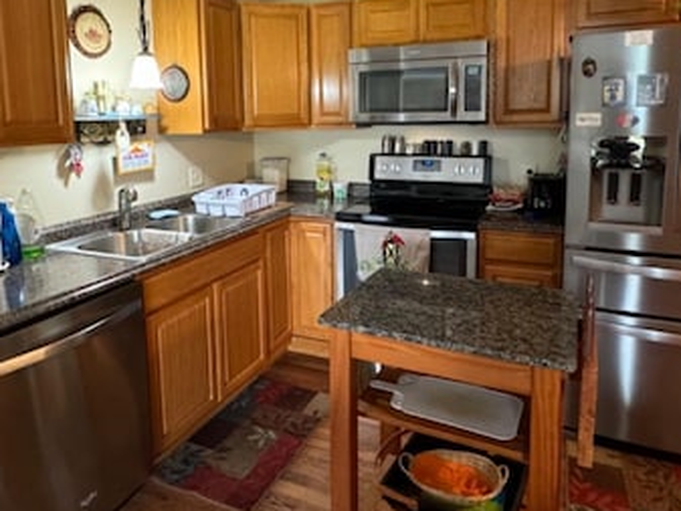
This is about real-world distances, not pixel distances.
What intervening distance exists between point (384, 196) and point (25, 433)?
2.27 m

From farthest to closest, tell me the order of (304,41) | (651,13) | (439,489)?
(304,41) → (651,13) → (439,489)

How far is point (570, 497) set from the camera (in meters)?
2.30

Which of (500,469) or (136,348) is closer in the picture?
(500,469)

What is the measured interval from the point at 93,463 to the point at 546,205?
2526 millimetres

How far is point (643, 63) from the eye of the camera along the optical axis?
2100 millimetres

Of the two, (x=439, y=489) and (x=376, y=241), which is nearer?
(x=439, y=489)

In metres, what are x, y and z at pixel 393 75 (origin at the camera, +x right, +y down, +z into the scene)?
(0.31, -1.11, 2.95)

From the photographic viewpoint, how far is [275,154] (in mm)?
3841

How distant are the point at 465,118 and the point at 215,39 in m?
1.56

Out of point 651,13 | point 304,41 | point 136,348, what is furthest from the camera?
point 304,41

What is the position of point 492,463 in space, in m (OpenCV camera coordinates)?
(0.45, 0.61, 1.68)

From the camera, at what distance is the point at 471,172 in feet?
10.4

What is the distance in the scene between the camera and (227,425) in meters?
2.72

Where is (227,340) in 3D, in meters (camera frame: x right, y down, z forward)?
(-0.59, 0.41, 2.71)

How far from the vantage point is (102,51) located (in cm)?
249

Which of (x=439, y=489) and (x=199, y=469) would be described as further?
(x=199, y=469)

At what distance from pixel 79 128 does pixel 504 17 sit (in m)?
2.37

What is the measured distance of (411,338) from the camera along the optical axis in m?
1.46

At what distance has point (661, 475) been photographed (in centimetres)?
243

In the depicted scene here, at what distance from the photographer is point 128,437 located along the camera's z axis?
83.1 inches

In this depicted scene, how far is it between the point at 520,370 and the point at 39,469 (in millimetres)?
1532

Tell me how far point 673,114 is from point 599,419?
1.42m
